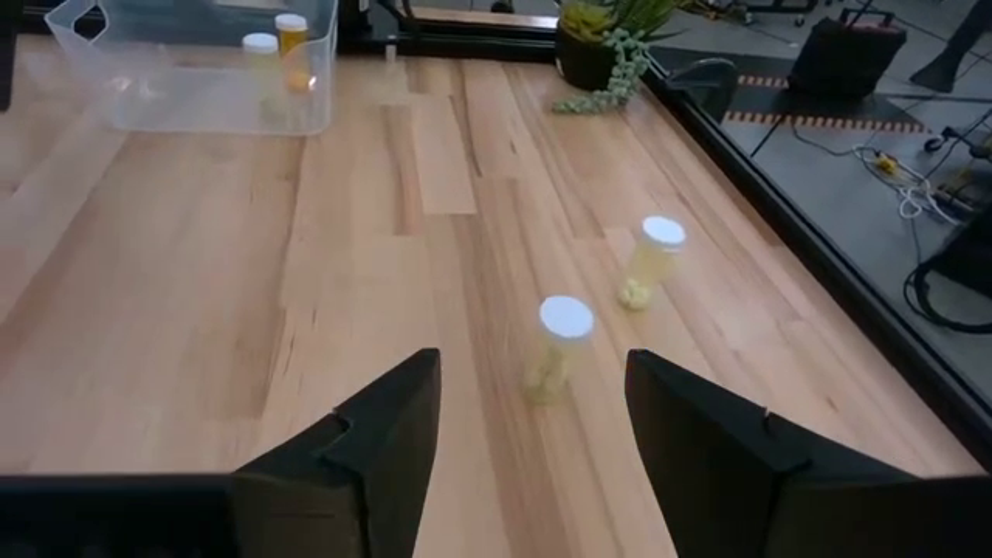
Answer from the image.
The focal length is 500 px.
- Looking at the gripper camera image, is the bottle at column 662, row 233 wider than 4cm?
a: Yes
b: No
- b: No
- Is the white cap at column 566, row 315 less wide than 1cm?
a: No
b: Yes
- a: No
